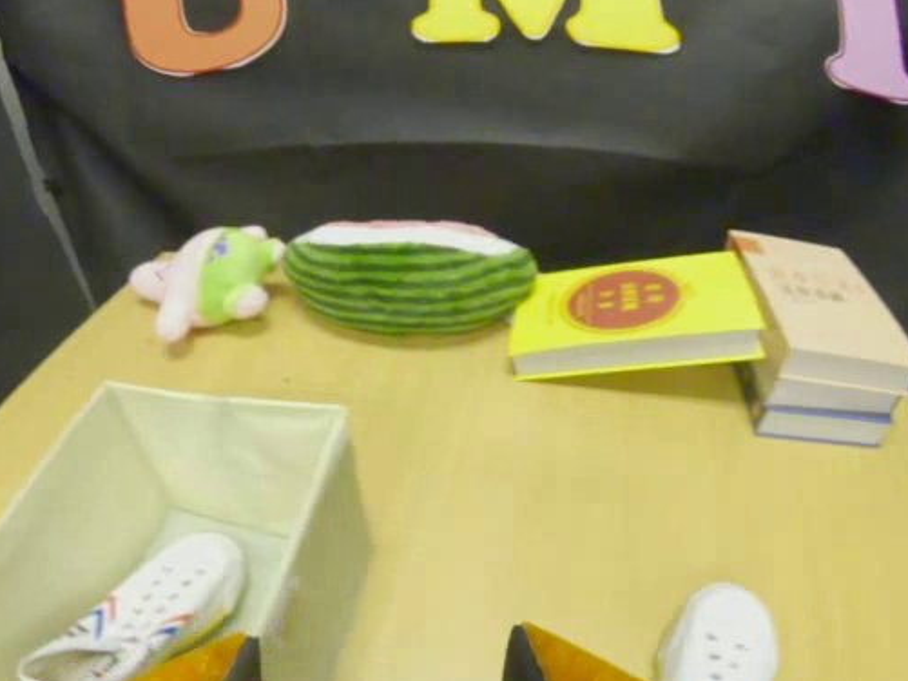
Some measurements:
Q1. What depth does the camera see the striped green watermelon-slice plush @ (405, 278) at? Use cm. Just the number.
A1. 60.7

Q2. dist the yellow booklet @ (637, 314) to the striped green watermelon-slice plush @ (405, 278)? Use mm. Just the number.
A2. 246

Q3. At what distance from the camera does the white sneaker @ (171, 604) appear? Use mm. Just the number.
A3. 371

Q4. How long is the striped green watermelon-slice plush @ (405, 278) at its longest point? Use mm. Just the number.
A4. 285

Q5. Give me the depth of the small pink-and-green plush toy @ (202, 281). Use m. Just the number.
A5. 0.679

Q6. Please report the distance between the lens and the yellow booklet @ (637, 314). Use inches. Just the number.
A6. 22.3

